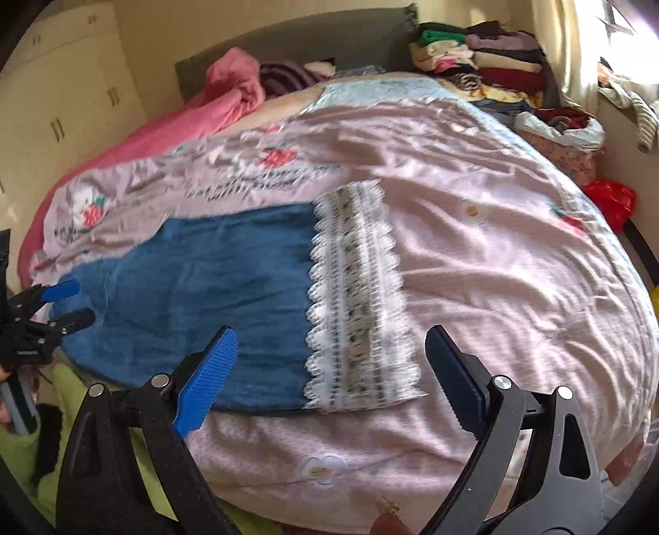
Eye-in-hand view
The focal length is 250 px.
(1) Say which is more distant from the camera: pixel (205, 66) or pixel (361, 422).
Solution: Pixel (205, 66)
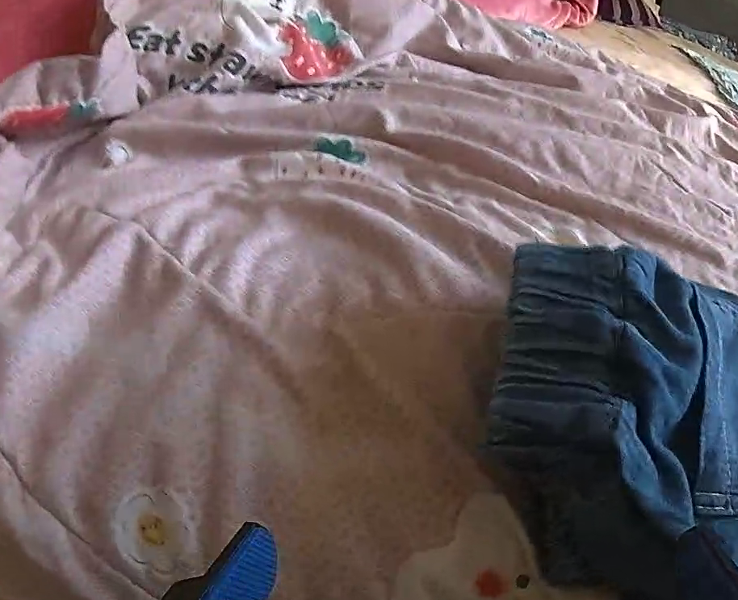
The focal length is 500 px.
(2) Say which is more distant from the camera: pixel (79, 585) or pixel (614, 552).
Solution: Pixel (79, 585)
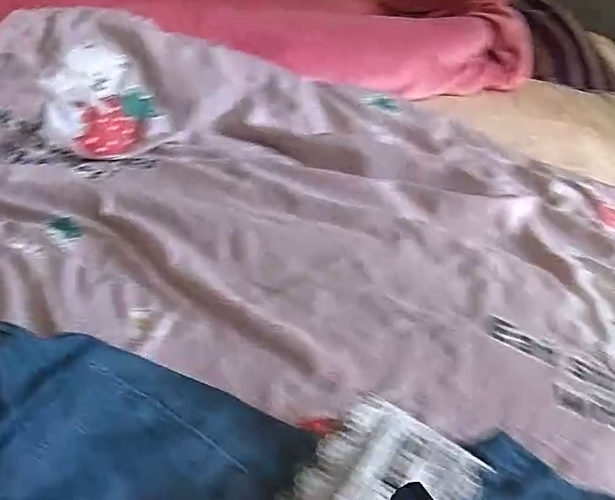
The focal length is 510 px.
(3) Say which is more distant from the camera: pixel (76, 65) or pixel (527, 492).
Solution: Pixel (76, 65)
